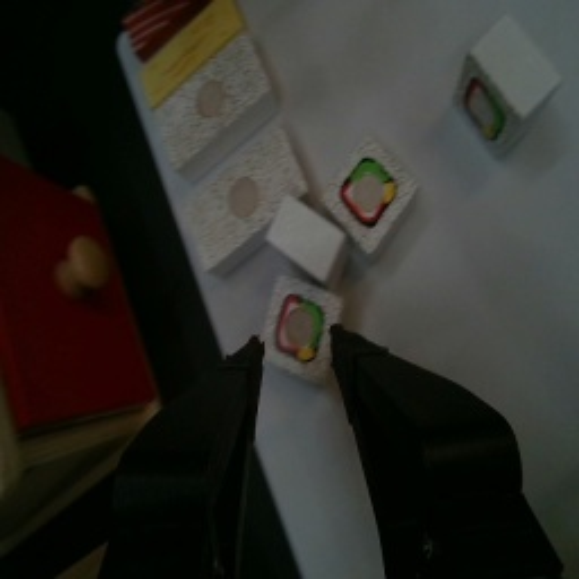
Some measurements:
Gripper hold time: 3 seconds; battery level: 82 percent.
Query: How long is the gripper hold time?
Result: 3 seconds
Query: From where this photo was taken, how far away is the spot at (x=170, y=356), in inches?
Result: 9.2 inches
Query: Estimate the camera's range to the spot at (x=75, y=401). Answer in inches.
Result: 7.1 inches
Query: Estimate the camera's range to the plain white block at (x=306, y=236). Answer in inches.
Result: 7.3 inches
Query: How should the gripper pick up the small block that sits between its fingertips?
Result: Close the fingers gently on opposite sides of the block and lift it straight up so it doesn't knock its neighbours.
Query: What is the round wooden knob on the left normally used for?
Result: It is normally gripped to pull open the drawer or door it is attached to.
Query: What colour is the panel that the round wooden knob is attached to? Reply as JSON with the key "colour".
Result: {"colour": "red"}
